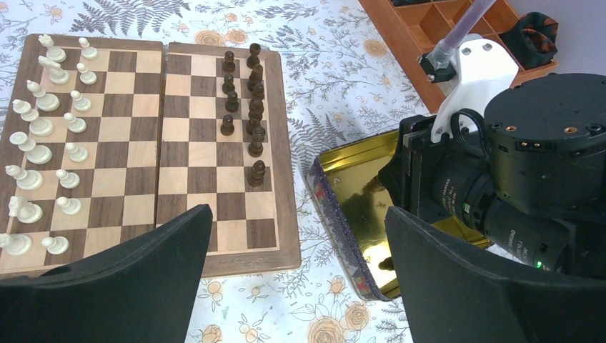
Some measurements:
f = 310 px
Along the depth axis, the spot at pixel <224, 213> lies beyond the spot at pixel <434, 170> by 0.071 m.
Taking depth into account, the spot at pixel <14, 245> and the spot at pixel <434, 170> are 0.358 m apart.
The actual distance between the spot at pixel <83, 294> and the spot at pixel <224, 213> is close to 0.264 m.
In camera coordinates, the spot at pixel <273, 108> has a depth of 0.386 m.
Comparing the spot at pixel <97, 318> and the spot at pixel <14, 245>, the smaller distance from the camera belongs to the spot at pixel <97, 318>.
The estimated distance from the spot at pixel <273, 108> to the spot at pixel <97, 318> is 0.339 m.
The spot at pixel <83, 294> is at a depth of 0.062 m.
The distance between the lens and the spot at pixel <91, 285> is 0.064 m.
